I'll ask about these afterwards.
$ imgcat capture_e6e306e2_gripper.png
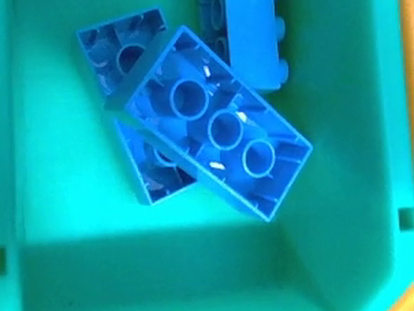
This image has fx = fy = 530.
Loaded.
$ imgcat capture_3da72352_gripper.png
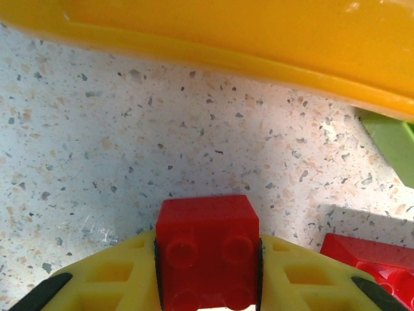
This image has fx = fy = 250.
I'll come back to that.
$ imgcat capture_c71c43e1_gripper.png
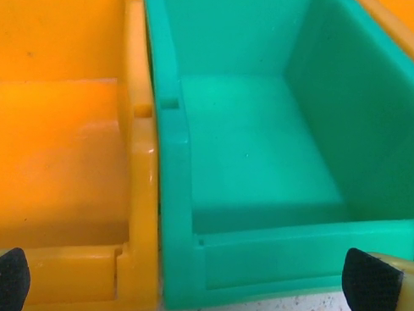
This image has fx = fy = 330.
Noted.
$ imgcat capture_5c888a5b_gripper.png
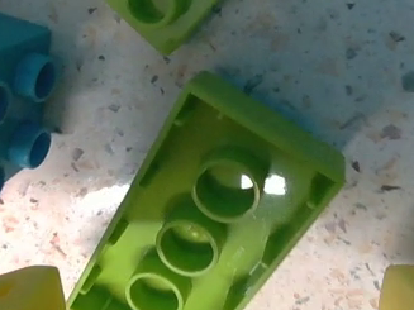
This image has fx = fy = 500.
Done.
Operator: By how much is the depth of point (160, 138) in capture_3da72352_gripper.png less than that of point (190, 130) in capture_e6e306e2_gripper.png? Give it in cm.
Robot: 8.0
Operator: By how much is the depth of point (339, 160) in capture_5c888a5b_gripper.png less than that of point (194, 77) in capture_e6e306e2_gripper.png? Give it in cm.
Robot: 7.5
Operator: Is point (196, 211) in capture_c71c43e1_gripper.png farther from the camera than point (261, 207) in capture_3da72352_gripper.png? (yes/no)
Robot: Yes
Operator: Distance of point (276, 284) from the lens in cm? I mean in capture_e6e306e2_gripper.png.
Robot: 21.4
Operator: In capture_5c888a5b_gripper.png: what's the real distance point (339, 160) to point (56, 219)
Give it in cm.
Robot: 7.1
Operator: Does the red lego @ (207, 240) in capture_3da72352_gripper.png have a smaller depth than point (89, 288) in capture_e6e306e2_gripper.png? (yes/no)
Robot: Yes
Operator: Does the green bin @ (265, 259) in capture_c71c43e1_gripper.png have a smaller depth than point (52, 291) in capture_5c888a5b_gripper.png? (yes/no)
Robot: No
